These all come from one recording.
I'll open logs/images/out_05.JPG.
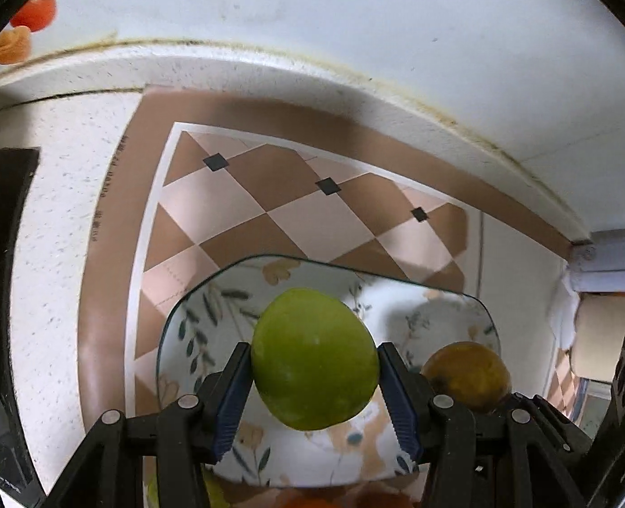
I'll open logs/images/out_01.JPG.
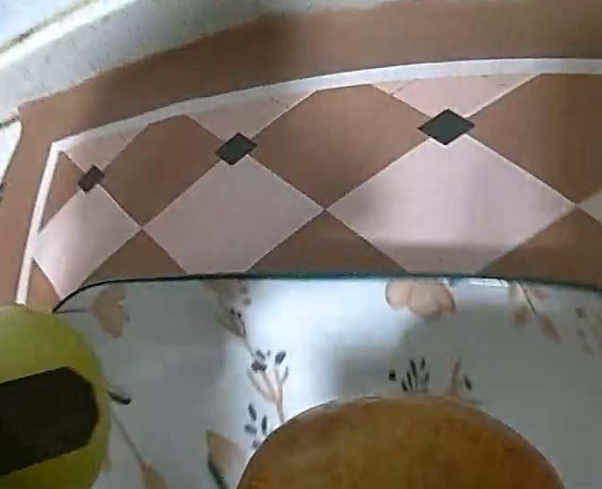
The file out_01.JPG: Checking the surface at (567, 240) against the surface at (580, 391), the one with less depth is the surface at (580, 391).
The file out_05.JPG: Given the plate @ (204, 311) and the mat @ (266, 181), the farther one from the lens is the mat.
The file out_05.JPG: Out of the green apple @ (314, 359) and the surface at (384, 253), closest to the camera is the green apple @ (314, 359).
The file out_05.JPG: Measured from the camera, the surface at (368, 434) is 18 centimeters away.
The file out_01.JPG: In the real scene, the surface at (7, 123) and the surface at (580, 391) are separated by 35 centimeters, point to point.
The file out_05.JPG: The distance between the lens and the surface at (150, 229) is 16 centimeters.
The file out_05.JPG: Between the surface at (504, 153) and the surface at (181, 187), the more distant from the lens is the surface at (504, 153).
